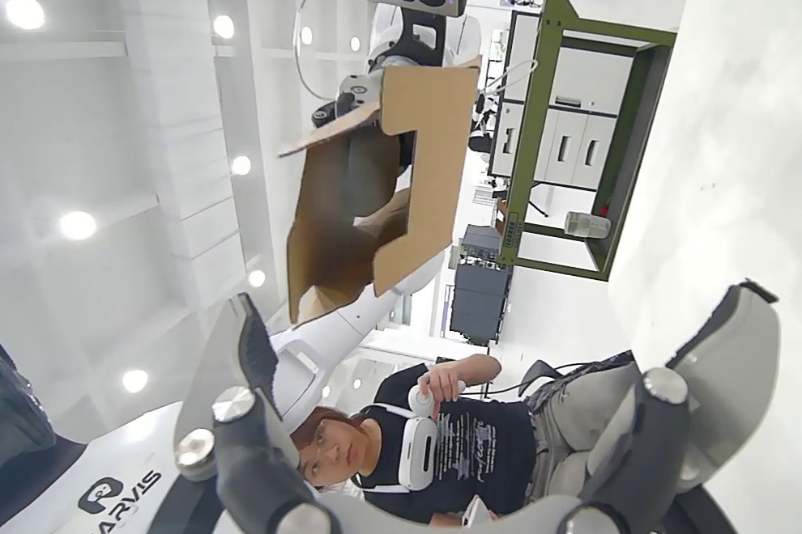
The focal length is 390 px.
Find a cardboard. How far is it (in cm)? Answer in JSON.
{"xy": [339, 251], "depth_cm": 20.1}
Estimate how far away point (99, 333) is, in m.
3.519
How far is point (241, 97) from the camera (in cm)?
449.2
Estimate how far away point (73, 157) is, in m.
3.191
